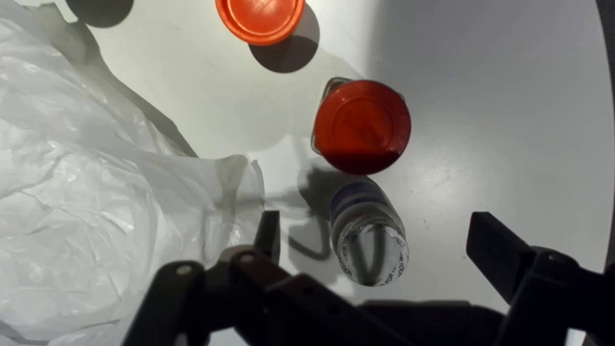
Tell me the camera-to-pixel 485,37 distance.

245 mm

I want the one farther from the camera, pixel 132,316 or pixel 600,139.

pixel 132,316

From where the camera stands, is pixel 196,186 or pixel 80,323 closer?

pixel 196,186

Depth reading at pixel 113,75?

265 mm

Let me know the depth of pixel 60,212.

283 mm

